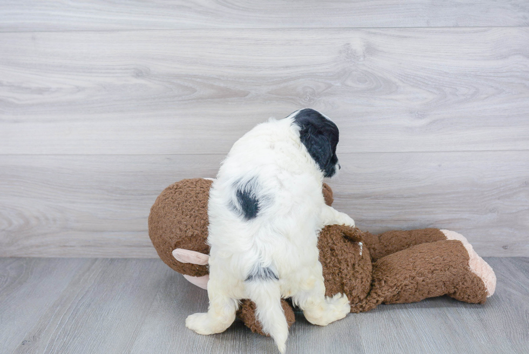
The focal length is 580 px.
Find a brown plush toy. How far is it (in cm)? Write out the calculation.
Position in the image: (338, 256)
Edge pixels: (149, 229), (494, 281)
Span in pixels = √((494 − 149)² + (281 − 229)²) = 349 px
Actual span ≈ 50.0 cm
Depth = focal length × actual span ÷ span in pixels = 580 × 50.0 ÷ 349 = 83.1 cm
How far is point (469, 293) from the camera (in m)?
0.831
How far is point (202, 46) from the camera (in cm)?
91.2
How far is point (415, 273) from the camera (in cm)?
82.5
